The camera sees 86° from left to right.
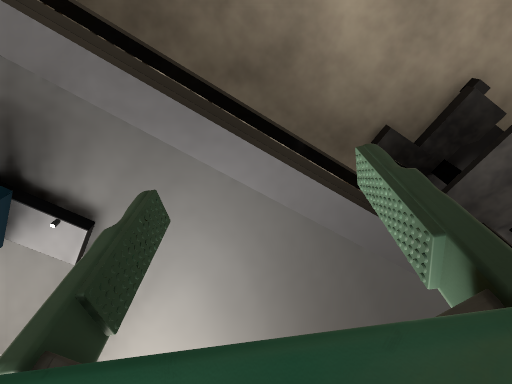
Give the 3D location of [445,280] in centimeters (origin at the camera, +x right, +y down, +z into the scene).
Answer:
(5.5, 2.5, 7.9)

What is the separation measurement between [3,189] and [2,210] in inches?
1.11

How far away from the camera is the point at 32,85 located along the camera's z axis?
0.314 meters

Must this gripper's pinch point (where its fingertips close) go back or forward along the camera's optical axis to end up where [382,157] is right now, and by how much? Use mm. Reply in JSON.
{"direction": "back", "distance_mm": 29}

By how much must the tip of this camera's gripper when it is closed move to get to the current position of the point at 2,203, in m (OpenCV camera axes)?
(-0.321, 0.017, 0.201)

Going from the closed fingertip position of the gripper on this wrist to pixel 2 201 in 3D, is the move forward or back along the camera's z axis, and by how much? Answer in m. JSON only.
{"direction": "forward", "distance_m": 0.199}

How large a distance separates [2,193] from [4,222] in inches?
2.14

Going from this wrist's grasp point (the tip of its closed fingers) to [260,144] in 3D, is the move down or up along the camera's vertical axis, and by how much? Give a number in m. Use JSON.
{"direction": "up", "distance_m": 0.056}

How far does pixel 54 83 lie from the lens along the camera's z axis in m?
0.289

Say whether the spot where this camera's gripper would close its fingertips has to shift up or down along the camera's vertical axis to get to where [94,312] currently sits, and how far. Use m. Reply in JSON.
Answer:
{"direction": "down", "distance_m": 0.043}

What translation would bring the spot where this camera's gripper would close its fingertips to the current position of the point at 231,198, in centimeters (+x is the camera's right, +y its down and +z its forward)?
(-3.4, 1.2, 23.8)

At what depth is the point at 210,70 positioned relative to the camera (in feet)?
3.488

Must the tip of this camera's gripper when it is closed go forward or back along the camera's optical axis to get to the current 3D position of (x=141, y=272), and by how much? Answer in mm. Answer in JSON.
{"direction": "back", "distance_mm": 27}

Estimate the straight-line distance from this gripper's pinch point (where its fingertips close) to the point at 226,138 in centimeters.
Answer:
18.3

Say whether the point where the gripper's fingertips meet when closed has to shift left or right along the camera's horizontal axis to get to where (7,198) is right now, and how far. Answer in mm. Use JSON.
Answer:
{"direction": "left", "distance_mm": 319}

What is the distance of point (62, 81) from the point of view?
28.8 centimetres

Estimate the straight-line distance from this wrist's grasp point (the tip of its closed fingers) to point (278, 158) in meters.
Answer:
0.191

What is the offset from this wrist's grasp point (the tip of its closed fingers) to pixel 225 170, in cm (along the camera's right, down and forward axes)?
(-3.7, -2.4, 19.0)

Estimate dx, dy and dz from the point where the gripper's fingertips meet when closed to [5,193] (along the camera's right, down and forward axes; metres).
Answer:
(-0.317, 0.005, 0.201)
